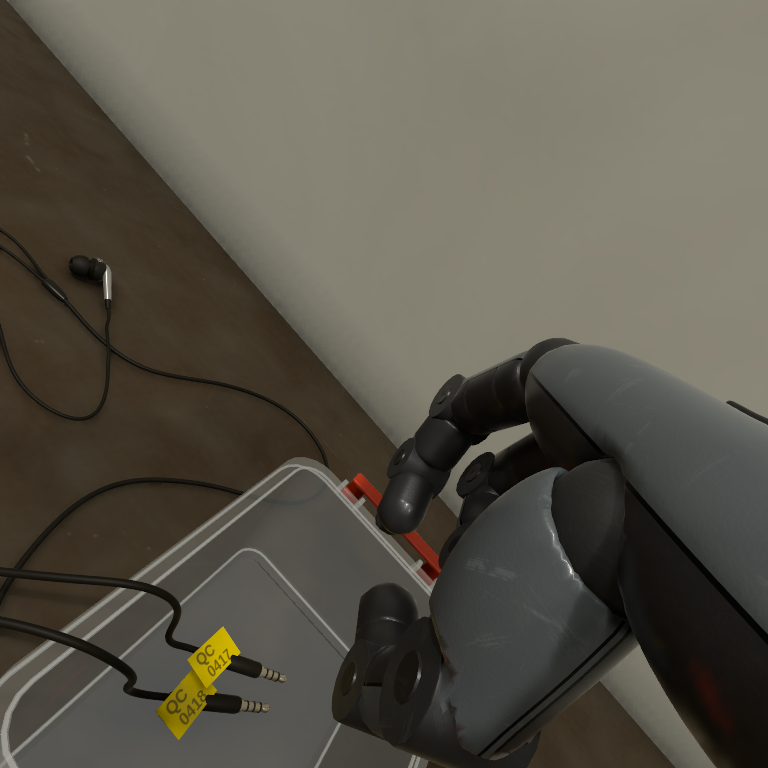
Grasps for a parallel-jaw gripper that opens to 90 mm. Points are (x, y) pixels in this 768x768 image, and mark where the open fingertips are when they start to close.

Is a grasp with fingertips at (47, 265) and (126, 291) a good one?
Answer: Yes

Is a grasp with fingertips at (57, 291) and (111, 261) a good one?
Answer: Yes

